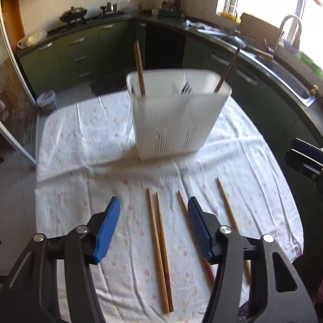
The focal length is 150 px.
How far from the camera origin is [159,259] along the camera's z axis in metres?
0.21

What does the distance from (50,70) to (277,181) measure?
6.331ft

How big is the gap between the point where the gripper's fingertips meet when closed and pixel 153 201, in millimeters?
137

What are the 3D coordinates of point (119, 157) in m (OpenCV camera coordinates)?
(-0.084, -0.009, 0.299)

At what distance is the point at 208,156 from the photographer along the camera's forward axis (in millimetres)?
315

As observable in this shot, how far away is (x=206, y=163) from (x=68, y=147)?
1.009 feet

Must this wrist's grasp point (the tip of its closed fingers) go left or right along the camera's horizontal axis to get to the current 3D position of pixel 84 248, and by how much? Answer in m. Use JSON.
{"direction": "left", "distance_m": 0.032}

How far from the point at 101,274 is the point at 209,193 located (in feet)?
0.81

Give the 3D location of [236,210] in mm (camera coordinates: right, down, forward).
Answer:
(148, 95, 263)

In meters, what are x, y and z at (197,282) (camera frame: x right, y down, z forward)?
(0.065, 0.205, 0.195)

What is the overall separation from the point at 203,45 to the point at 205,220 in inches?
36.88

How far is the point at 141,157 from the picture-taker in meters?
0.29

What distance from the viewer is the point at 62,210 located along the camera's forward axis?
0.23m

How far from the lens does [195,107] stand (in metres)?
0.20

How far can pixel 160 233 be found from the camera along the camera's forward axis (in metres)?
0.24

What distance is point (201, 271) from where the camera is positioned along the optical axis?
0.20 m

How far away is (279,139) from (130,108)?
0.64 metres

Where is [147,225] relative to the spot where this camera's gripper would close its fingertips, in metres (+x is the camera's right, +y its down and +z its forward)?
(-0.016, 0.072, 0.111)

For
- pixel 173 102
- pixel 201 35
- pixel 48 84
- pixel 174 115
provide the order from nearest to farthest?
pixel 173 102
pixel 174 115
pixel 201 35
pixel 48 84

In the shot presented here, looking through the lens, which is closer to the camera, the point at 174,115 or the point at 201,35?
the point at 174,115

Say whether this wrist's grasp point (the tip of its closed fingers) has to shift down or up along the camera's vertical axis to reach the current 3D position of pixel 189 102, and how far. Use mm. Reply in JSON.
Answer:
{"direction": "up", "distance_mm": 112}

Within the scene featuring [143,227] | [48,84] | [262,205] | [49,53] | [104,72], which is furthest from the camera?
[104,72]

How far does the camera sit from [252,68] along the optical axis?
1.634ft

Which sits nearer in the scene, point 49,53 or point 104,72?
point 49,53

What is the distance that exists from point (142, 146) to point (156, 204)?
103mm

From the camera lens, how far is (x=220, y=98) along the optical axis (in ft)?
0.62

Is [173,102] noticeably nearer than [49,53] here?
Yes
